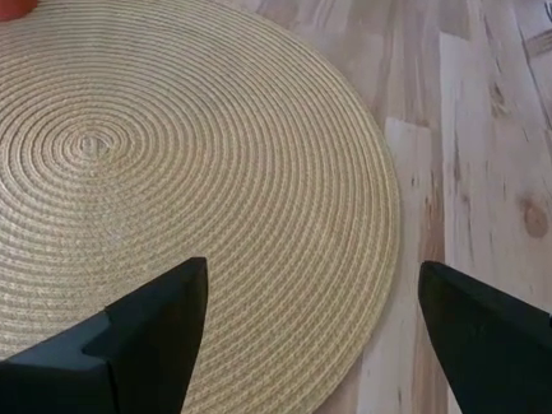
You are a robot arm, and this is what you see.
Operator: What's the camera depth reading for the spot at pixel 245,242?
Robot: 22.8 centimeters.
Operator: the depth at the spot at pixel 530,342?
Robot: 6.5 centimeters.
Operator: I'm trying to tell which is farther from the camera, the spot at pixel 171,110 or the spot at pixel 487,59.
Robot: The spot at pixel 487,59.
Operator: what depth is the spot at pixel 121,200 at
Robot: 23.0 centimeters.
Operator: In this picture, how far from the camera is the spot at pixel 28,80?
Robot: 26.9 centimeters.
